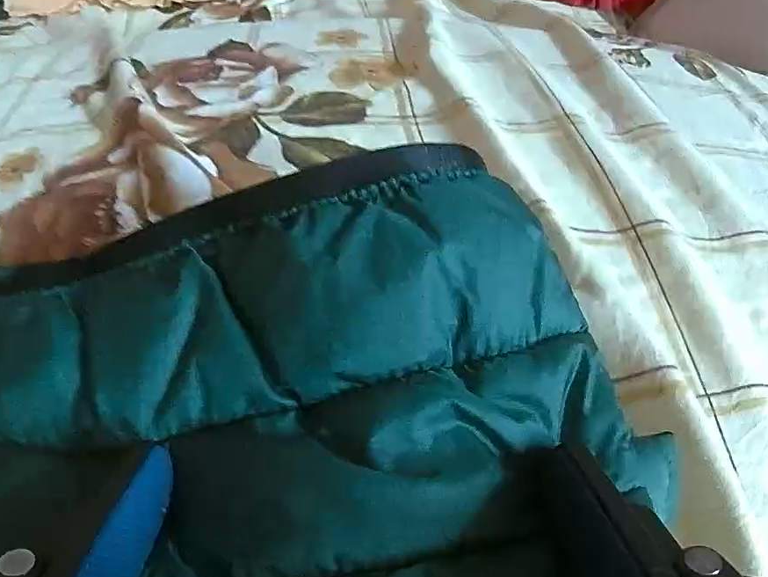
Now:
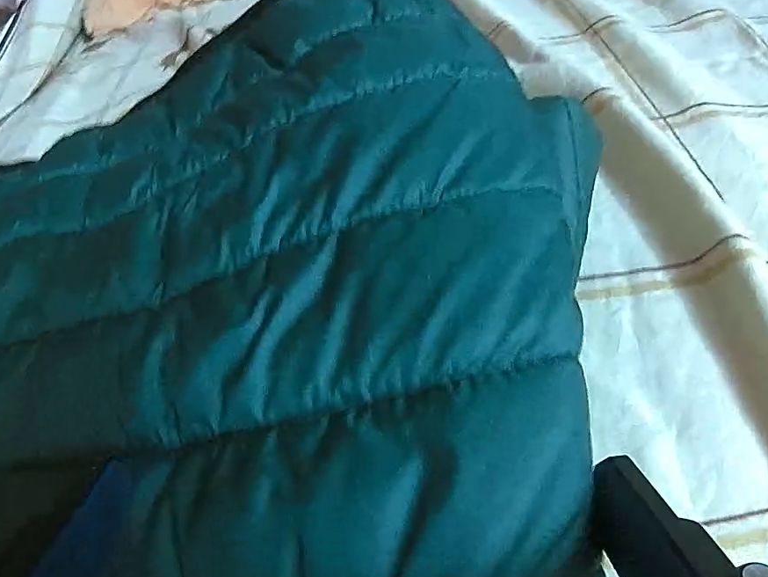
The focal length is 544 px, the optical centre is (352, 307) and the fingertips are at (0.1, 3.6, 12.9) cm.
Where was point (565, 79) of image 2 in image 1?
[623, 337]
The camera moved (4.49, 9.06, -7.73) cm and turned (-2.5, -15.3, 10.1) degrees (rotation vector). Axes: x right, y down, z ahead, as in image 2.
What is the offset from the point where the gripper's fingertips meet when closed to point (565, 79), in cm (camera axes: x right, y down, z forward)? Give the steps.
Same point in image 1: (623, 337)
Lens distortion: large, but it mostly cancels out here
Without the rotation = (623, 337) rotated by (2.5, 15.3, -10.1) degrees = (837, 245)
Disparity in x = 837 − 565 = 272 px
Pixels from centre = 837 − 352 = 485 px
Depth = (focal length × move right − pixels from centre × move ahead) ÷ disparity = (544 × 4.49 − 485 × (-7.73)) ÷ 272 = (2442.56 − (-3749.05)) ÷ 272 = 6191.61 ÷ 272 = 22.8 cm
Right of the camera ≈ 10.1 cm
Down from the camera ≈ -10.9 cm
From the fingertips = (right, down, depth) − fingertips = (10.1, -10.9, 22.8) − (0.1, 3.6, 12.9) = (10.0, -14.5, 9.9) cm
Would closing now pinch that exact spot? no
